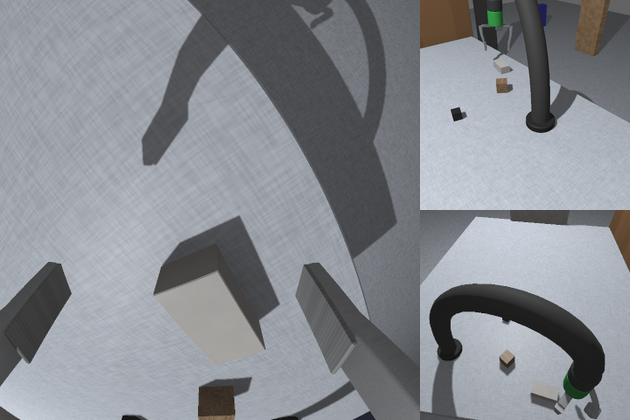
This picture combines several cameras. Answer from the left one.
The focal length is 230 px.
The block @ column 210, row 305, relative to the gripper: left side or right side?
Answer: right
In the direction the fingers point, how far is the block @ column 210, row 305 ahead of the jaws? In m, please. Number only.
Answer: 0.03
